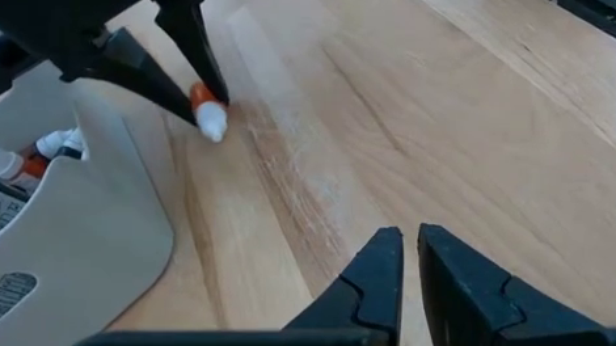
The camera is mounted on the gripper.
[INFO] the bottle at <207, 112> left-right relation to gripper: Left
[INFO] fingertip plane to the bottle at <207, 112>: 15.7 centimetres
